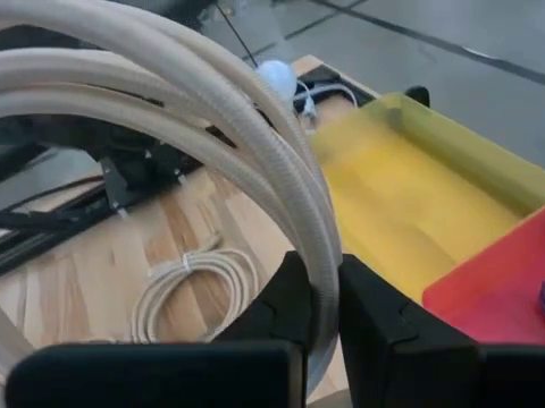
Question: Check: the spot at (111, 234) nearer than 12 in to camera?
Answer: no

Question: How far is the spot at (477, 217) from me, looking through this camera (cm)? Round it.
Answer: Approximately 40 cm.

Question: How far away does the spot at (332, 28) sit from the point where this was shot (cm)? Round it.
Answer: Approximately 286 cm.

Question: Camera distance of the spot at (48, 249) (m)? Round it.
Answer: Estimated at 0.59 m.

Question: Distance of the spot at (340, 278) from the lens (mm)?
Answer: 89 mm from the camera.

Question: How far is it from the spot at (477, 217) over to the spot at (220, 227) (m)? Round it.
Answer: 0.32 m

